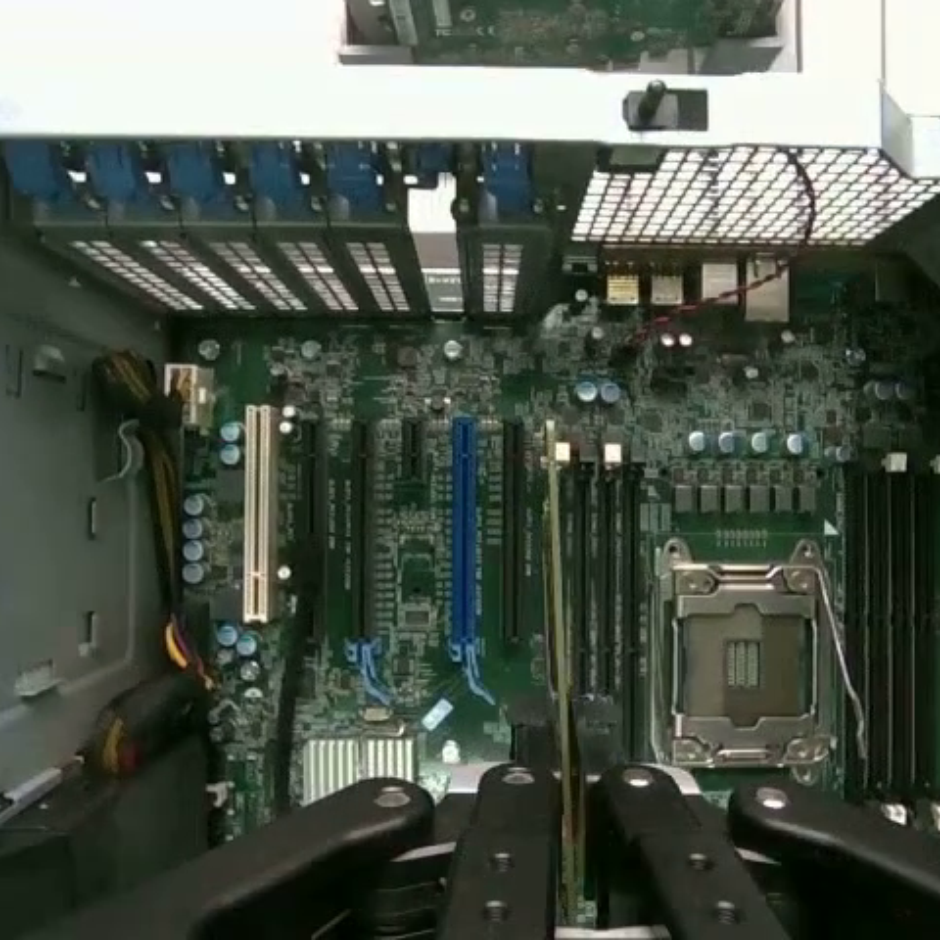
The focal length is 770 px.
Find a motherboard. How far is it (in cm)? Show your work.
Position in the image: (582, 508)
Opposite edges: (185, 573), (858, 521)
Size in the image = √((858 − 185)² + (573 − 521)²) = 675 px
Real size ≈ 28.0 cm
Distance from the camera = focal length × real size / size in the image = 770 × 28.0 / 675 = 31.9 cm
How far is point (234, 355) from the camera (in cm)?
32.1
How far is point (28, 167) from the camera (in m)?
0.202
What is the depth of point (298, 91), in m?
0.173
